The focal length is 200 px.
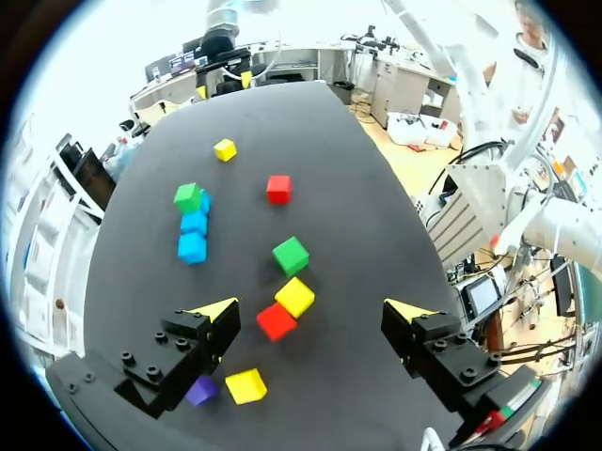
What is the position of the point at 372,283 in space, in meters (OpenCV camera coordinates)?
(0.077, 0.067, 0.234)

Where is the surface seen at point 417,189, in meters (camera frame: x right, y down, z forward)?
(0.832, -0.315, 1.361)

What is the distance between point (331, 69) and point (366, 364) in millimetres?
3123

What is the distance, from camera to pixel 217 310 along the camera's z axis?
0.284ft

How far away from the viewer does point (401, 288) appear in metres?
0.228

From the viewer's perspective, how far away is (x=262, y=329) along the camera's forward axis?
0.205 meters

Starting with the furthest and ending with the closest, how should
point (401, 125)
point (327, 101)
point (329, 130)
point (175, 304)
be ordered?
point (401, 125) → point (327, 101) → point (329, 130) → point (175, 304)

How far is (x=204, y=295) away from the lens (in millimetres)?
222

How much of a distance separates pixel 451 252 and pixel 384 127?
5.660ft

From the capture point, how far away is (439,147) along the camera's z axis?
5.644 feet

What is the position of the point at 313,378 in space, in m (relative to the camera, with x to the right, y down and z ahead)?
(0.004, 0.165, 0.175)

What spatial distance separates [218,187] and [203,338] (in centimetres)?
30.5

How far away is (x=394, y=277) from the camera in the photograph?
0.776ft

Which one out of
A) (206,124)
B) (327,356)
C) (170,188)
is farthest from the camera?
(206,124)

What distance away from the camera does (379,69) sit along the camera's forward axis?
1425 mm

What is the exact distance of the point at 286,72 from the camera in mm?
2093

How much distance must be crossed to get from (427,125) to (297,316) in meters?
2.166

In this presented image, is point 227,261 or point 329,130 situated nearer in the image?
point 227,261

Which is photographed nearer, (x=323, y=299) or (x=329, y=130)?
(x=323, y=299)

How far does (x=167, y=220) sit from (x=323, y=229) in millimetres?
268

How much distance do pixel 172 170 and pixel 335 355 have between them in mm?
464

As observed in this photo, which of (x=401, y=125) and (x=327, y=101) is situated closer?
(x=327, y=101)

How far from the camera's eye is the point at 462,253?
47.3cm
